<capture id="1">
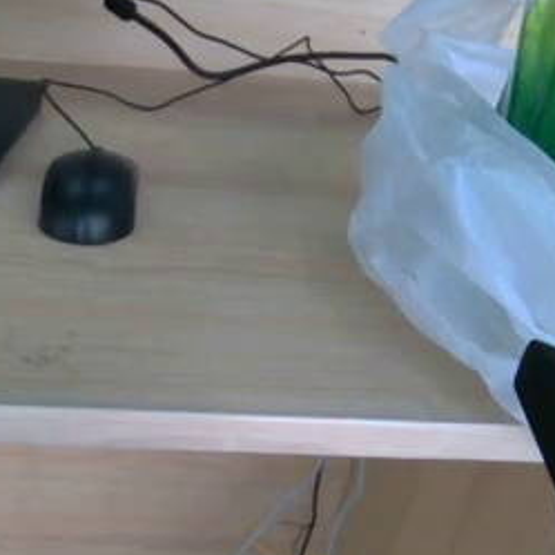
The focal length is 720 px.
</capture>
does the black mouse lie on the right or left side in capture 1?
left

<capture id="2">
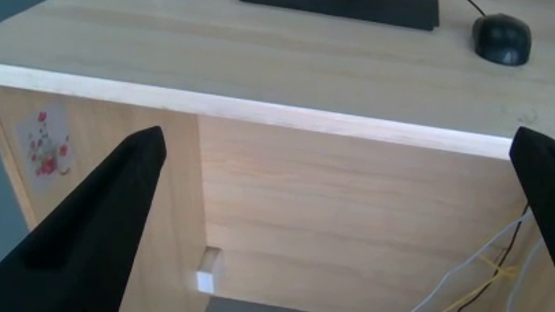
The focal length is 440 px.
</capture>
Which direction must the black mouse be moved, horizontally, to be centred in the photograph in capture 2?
left

